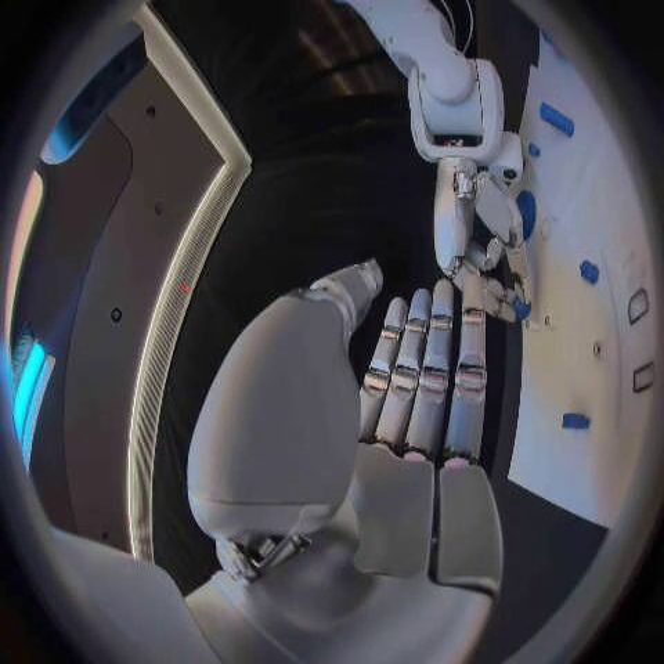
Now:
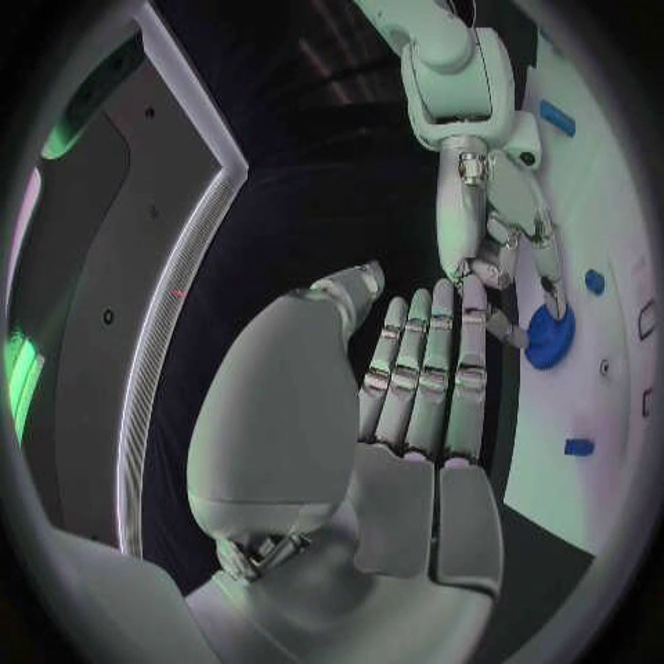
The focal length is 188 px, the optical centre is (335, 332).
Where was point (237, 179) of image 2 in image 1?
[240, 173]
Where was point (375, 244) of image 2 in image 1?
[380, 234]
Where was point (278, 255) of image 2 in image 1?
[284, 247]
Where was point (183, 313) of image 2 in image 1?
[190, 308]
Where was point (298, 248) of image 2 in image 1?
[303, 240]
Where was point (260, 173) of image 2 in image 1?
[263, 166]
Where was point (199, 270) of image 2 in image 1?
[205, 265]
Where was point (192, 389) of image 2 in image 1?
[201, 382]
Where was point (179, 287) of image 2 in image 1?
[186, 282]
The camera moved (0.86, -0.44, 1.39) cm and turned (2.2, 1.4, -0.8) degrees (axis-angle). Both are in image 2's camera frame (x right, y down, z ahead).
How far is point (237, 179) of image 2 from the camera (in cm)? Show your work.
Match in image 1: (240, 173)
Lens distortion: too large to triangulate
Estimated depth ≈ 125.2 cm
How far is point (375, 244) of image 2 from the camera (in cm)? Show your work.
Match in image 1: (380, 234)
Lens distortion: too large to triangulate
Estimated depth ≈ 69.5 cm
